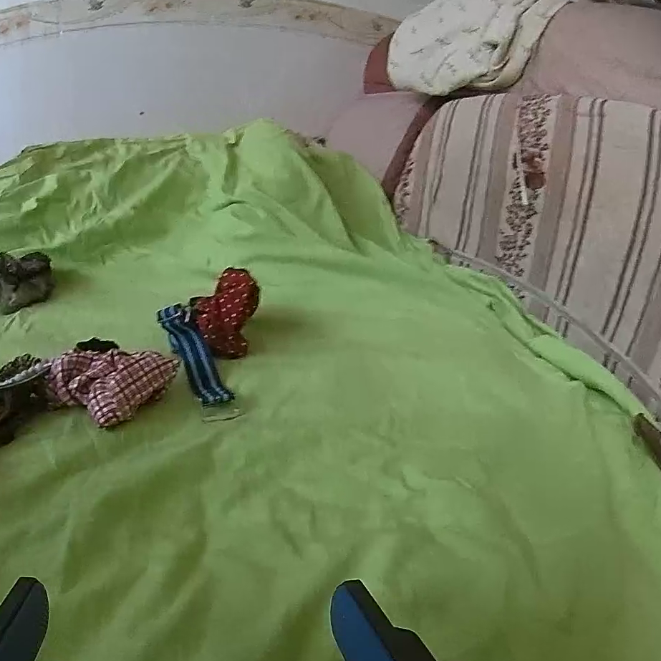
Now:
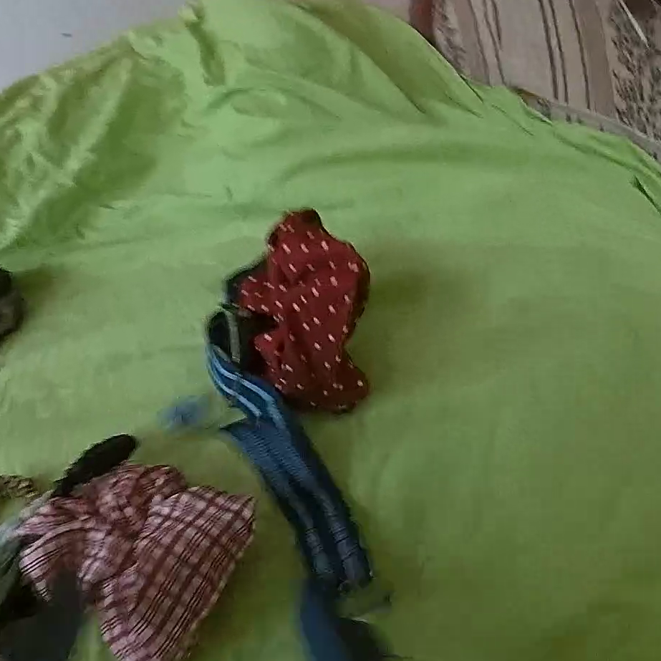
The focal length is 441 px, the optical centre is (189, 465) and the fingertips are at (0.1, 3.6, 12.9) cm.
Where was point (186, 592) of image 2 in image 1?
[138, 381]
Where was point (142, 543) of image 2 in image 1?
[121, 366]
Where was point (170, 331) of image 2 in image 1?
[148, 320]
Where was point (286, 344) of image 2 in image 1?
[211, 318]
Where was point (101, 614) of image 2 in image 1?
[89, 390]
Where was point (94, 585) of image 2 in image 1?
[90, 378]
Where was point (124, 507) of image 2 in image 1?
[114, 356]
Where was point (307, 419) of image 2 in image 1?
[213, 358]
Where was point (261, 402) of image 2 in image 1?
[192, 341]
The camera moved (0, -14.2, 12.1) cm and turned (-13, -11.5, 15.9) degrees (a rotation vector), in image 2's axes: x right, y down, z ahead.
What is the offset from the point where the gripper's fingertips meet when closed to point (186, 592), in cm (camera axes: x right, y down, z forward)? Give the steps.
Same point in image 1: (138, 381)
Lens distortion: small
Without the rotation = (138, 381) rotated by (13, 11.5, -15.9) degrees = (189, 279)
Parallax in y = 279 - 592 = -313 px
Pixels from centre = 279 - 465 = -186 px
Depth = (focal length * move down - pixels from centre * move ahead) / parallax = (441 * (-14.2) - (-186) * 12.1) / (-313) = (-6262.2 - (-2250.6)) / (-313) = -4011.6 / (-313) = 12.8 cm
Right of the camera = (x - centre x) * depth / focal length = (186 - 189) * 12.8 / 441 = -0.1 cm
Down from the camera = (y - centre y) * depth / focal length = (592 - 465) * 12.8 / 441 = 3.7 cm
From the fingertips = (right, down, depth) - fingertips = (-0.1, 3.7, 12.8) - (0.1, 3.6, 12.9) = (-0.2, 0.1, -0.1) cm
Between the fingers? yes
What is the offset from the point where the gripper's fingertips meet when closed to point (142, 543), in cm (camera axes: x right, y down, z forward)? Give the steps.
Same point in image 1: (121, 366)
Lens distortion: small
Without the rotation = (121, 366) rotated by (13, 11.5, -15.9) degrees = (167, 269)
Parallax in y = 269 - 543 = -274 px
Pixels from centre = 269 - 465 = -196 px
Depth = (focal length * move down - pixels from centre * move ahead) / parallax = (441 * (-14.2) - (-196) * 12.1) / (-274) = (-6262.2 - (-2371.6)) / (-274) = -3890.6 / (-274) = 14.2 cm
Right of the camera = (x - centre x) * depth / focal length = (142 - 189) * 14.2 / 441 = -1.5 cm
Down from the camera = (y - centre y) * depth / focal length = (543 - 465) * 14.2 / 441 = 2.5 cm
From the fingertips = (right, down, depth) - fingertips = (-1.5, 2.5, 14.2) - (0.1, 3.6, 12.9) = (-1.6, -1.1, 1.3) cm
Between the fingers? no
